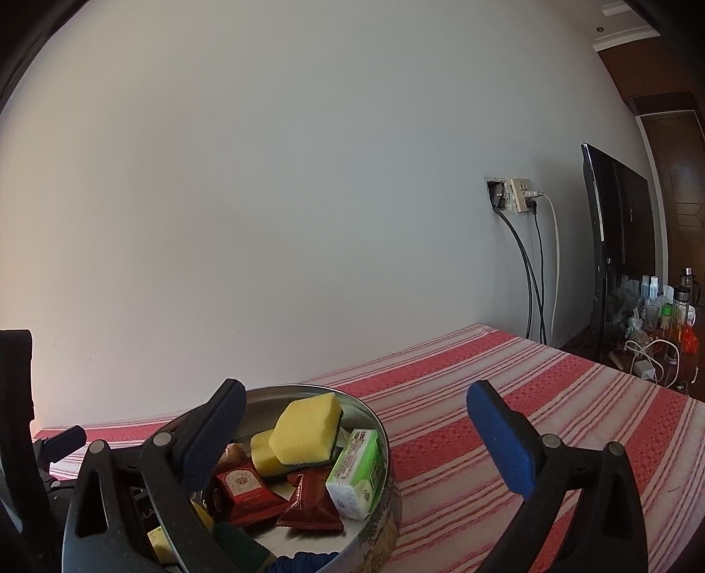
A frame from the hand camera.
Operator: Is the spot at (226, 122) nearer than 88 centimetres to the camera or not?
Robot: yes
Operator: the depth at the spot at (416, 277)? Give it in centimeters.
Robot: 52.4 centimetres
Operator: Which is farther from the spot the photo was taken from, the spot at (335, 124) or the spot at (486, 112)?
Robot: the spot at (486, 112)
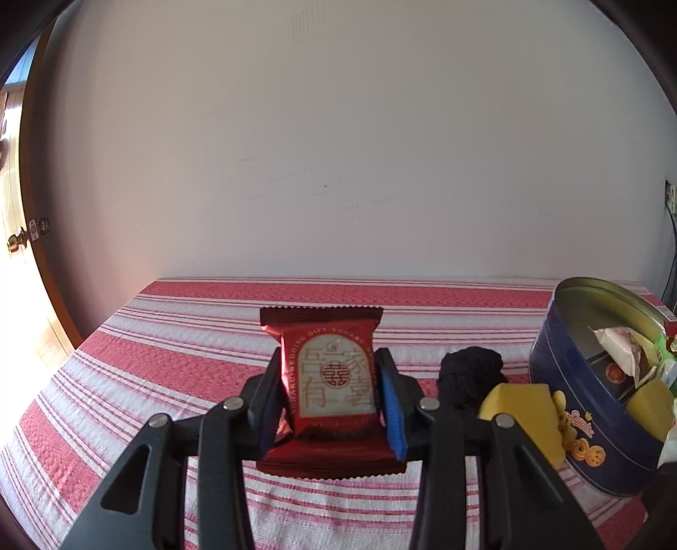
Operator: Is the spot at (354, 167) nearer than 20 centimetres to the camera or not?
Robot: no
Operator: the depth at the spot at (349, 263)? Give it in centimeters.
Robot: 39.6 centimetres
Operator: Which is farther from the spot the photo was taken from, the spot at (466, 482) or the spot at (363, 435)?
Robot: the spot at (363, 435)
